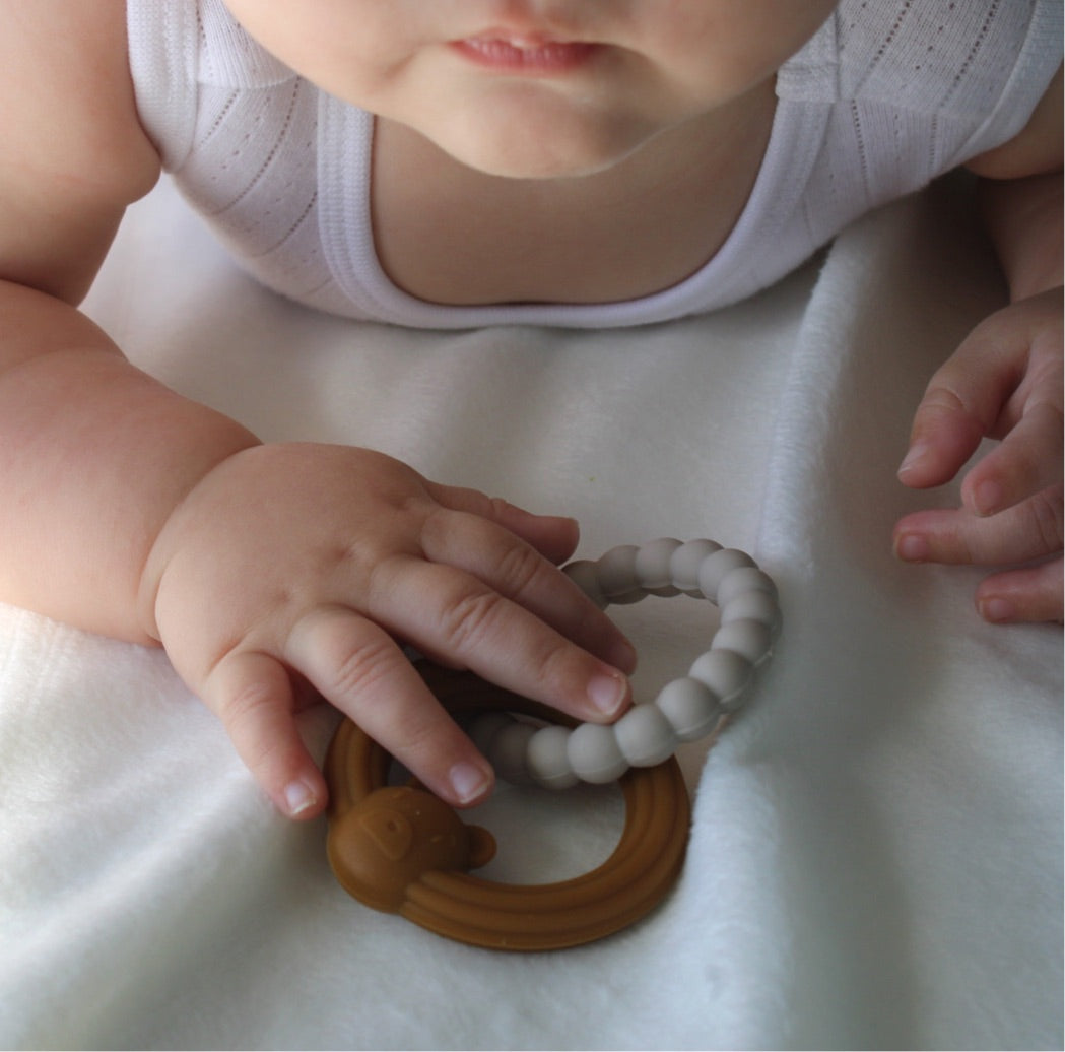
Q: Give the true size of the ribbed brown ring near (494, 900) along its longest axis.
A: It's 6.7 cm long.
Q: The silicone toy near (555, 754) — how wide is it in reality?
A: I'd say 6.5 cm.
